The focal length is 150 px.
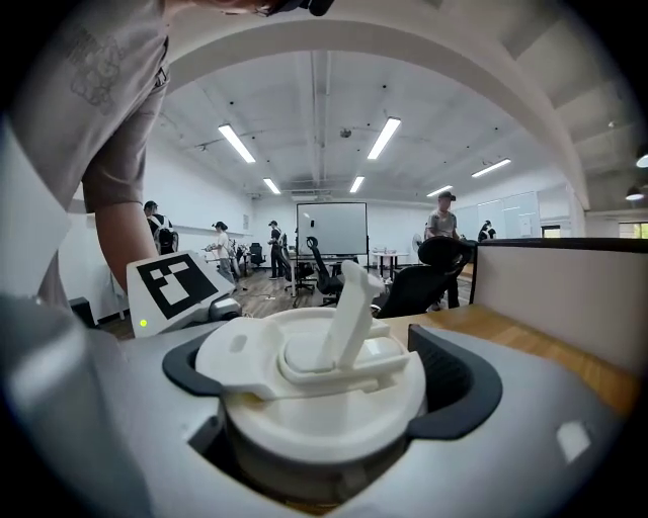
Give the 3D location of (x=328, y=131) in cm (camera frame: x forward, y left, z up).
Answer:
(282.2, -12.4, 268.1)

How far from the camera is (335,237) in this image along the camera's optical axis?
2574 mm

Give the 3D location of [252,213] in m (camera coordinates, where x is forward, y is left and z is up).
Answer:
(5.768, 2.837, 1.599)

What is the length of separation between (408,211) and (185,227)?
7182 mm

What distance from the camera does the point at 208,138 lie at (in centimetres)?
223.7

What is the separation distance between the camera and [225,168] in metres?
3.60

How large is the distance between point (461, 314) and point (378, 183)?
19.957ft

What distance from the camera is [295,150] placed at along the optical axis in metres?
3.46

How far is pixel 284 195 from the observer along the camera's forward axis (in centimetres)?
567.8

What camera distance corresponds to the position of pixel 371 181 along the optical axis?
5.41 metres

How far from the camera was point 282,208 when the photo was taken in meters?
5.71

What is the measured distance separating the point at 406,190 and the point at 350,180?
2.36 meters

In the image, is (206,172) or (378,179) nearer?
(206,172)

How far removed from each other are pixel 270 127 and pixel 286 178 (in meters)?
2.42

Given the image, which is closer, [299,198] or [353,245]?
[353,245]

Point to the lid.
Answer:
[305,410]

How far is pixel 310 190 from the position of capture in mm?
5433

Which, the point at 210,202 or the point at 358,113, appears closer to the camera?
the point at 358,113
